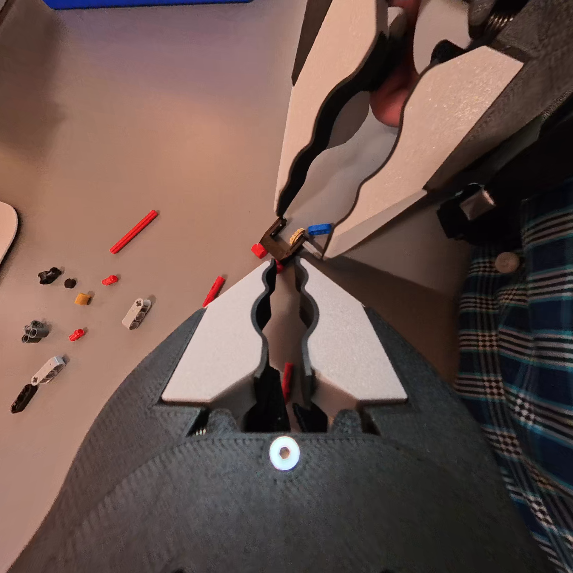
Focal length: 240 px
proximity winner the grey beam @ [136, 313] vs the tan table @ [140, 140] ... The grey beam
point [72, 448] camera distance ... 0.17 m
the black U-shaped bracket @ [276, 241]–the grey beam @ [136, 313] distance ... 0.11 m
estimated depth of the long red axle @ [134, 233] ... 0.19 m
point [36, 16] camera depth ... 0.29 m
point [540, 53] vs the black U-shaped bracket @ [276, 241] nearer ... Point [540, 53]
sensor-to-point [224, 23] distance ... 0.22 m
